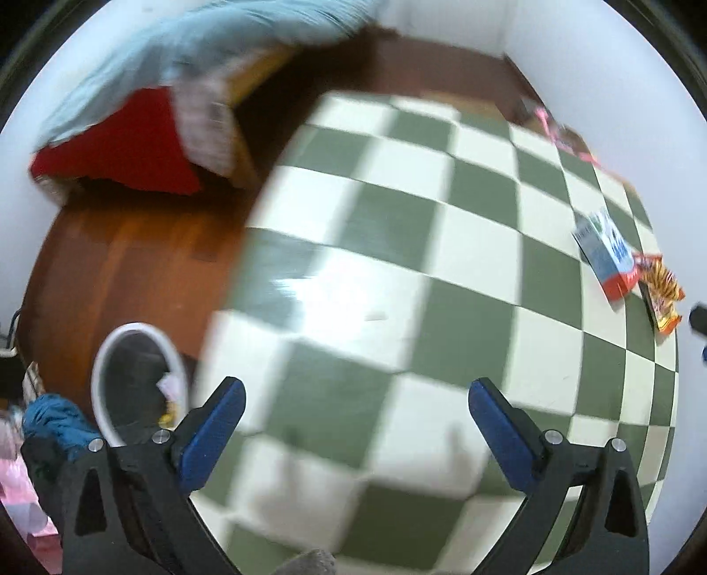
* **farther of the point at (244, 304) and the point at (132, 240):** the point at (132, 240)
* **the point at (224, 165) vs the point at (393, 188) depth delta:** 34.4cm
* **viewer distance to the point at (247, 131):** 89.1cm
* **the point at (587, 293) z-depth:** 18.7cm
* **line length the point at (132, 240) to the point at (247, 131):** 62.9cm
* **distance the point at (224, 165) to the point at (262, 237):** 52.9cm
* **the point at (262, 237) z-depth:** 20.8cm
